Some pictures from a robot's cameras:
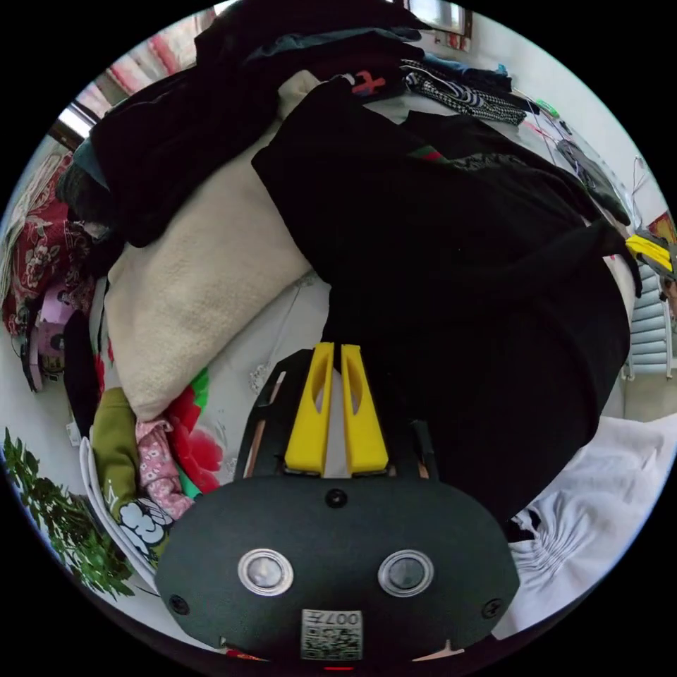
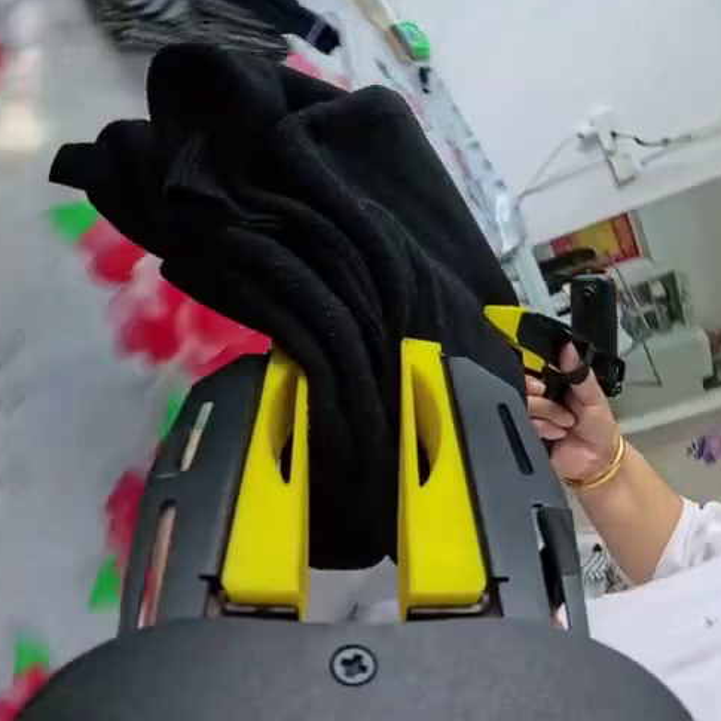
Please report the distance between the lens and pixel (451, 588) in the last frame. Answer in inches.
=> 2.6
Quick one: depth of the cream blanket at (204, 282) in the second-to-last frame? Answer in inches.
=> 7.7
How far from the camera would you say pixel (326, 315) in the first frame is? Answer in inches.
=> 8.4
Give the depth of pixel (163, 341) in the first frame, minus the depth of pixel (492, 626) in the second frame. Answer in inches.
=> 5.8
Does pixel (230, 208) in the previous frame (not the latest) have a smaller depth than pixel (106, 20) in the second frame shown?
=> yes
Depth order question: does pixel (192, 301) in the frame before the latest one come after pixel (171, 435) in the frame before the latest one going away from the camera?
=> no
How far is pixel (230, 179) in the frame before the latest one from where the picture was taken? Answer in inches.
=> 8.0
